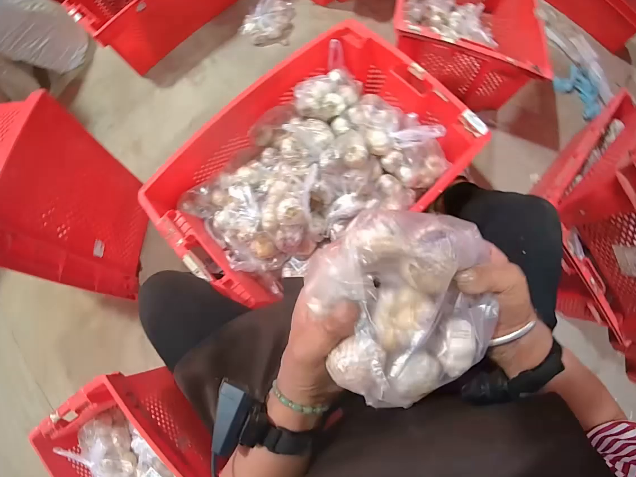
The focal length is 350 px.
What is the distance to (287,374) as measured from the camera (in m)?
0.27

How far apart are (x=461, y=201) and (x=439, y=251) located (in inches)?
30.66

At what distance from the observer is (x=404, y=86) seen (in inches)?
27.12

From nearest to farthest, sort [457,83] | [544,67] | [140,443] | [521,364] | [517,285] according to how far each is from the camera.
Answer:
[517,285] < [521,364] < [140,443] < [544,67] < [457,83]

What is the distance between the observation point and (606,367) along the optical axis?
2.702 ft

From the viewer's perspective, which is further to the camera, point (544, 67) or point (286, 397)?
point (544, 67)

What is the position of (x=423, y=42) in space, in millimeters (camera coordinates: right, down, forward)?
(260, -490, 730)

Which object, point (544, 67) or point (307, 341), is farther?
point (544, 67)

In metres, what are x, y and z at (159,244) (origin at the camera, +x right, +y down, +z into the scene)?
(-0.476, 0.015, 0.957)

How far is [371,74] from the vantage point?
2.623 feet

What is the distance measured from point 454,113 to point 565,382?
22.45 inches

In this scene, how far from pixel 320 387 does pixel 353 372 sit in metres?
0.05

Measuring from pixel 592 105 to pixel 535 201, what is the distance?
0.88m

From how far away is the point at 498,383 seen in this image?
0.28m

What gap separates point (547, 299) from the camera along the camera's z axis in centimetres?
43.5

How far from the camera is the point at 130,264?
2.707ft

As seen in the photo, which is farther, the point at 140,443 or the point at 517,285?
the point at 140,443

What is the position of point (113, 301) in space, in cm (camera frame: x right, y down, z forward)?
(-59.3, 17.5, 85.8)

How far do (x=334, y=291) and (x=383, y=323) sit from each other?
0.04 meters

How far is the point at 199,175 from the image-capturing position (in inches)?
29.11

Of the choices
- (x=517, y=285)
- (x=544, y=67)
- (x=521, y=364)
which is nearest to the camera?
(x=517, y=285)

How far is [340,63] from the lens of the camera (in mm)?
744

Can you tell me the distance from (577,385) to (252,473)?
12.90 inches
